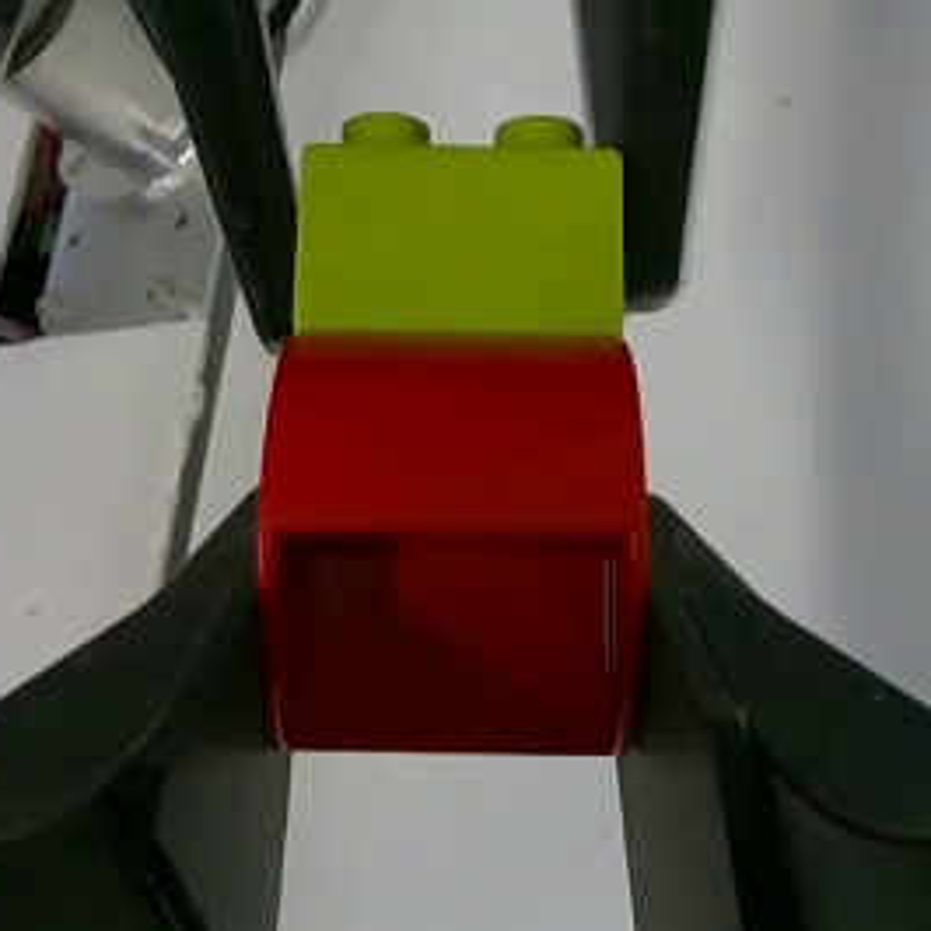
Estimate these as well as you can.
Input: Would the red block at x=449, y=484 turn out too wide for fingers spreading to 8 cm? (Y/N)
Output: N.
Input: In the camera image, is the yellow-green brick at x=428, y=239 up or down from the red block at x=449, y=484?
Output: up
